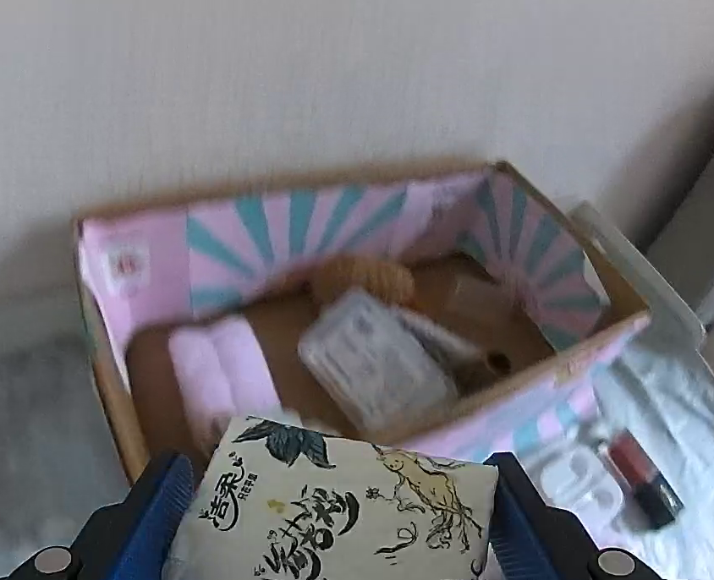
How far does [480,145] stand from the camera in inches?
14.43

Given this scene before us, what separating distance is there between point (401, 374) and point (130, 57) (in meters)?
0.23

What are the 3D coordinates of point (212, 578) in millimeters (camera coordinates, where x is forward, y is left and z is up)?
(90, 29, -57)

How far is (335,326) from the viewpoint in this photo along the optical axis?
1.070 feet

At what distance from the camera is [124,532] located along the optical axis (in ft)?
0.26

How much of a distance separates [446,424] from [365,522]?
5.20 inches

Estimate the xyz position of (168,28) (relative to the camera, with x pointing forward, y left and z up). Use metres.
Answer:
(0.233, 0.094, 0.138)

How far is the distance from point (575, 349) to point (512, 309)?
126 millimetres

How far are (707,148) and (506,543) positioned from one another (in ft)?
2.13

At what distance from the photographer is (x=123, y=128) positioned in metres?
0.25

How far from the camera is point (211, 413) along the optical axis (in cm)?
27.0

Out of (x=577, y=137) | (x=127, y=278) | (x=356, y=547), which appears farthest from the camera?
(x=577, y=137)

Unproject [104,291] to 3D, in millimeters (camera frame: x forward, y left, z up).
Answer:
(277, 146, 2)

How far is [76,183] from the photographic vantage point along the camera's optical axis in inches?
10.11

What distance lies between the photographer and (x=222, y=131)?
0.932 ft

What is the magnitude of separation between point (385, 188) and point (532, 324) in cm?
16.0

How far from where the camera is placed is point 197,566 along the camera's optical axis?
9.2cm

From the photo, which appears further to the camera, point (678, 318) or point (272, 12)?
point (678, 318)

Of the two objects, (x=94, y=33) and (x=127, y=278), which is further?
(x=127, y=278)

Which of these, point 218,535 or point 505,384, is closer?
point 218,535

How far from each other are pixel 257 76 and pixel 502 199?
0.687 ft

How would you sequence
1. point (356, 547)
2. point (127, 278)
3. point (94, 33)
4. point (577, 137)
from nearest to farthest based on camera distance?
1. point (356, 547)
2. point (94, 33)
3. point (127, 278)
4. point (577, 137)

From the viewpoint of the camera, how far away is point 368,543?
0.307 ft
